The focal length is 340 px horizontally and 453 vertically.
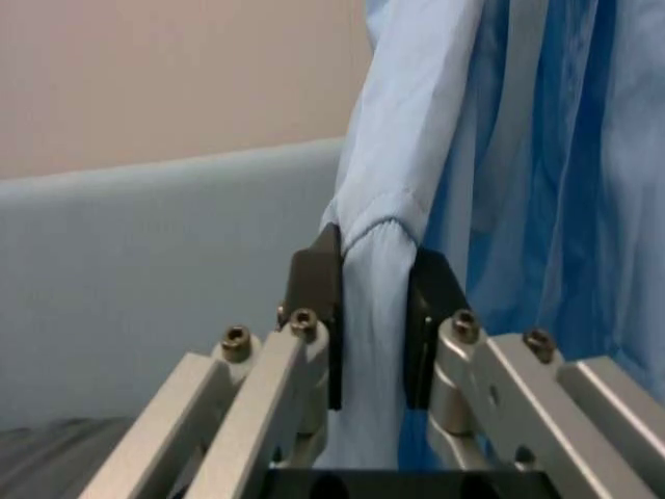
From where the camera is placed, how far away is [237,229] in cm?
61.4

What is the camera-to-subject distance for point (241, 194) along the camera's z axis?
1.990 ft

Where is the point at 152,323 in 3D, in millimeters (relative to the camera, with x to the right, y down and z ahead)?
(-336, 102, 640)

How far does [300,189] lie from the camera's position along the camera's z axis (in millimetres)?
598

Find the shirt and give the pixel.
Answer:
[499,156]

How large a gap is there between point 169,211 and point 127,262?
114 millimetres

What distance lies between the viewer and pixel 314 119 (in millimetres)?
693

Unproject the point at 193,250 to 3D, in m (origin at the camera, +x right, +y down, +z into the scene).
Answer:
(-0.249, -0.003, 0.623)

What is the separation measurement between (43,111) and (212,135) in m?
0.36

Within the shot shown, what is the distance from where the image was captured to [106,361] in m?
0.65

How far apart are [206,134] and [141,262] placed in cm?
23.2

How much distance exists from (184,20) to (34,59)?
1.051 ft

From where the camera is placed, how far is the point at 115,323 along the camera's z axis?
64.4 centimetres

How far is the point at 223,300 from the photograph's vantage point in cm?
63.0

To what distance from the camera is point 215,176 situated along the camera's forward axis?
608mm
